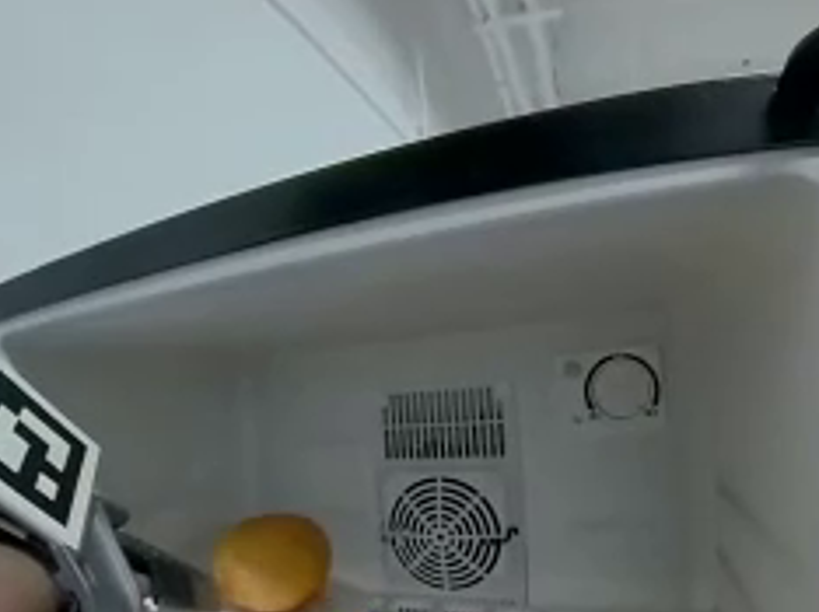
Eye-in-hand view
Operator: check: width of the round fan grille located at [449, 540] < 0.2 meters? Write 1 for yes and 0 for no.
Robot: 1
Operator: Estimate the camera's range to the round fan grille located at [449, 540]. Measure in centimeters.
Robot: 33 centimeters
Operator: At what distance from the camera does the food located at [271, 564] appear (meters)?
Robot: 0.29 meters
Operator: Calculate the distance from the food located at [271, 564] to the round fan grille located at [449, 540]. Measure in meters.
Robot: 0.12 meters
